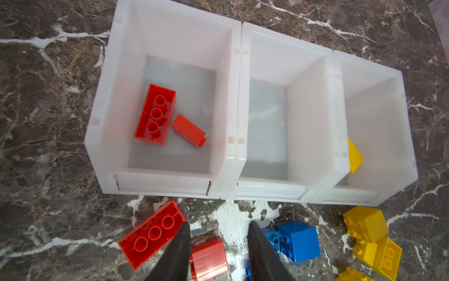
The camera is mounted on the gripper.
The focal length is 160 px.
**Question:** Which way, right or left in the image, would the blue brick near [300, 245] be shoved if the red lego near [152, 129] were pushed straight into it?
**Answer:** Right.

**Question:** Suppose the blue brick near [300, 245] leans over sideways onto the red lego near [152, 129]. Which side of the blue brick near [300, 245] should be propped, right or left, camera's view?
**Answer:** Left.

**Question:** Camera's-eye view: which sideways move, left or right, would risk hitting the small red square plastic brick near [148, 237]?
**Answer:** Left.

